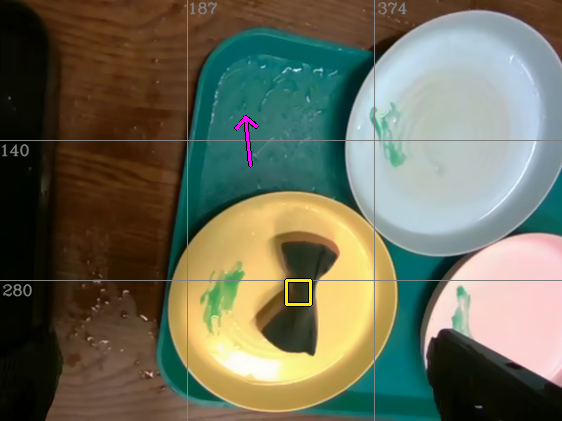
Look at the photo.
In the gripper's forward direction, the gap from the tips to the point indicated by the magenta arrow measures 9.0 in.
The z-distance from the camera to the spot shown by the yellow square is 11.8 in.
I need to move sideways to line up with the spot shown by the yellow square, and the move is 1.6 in to the right.
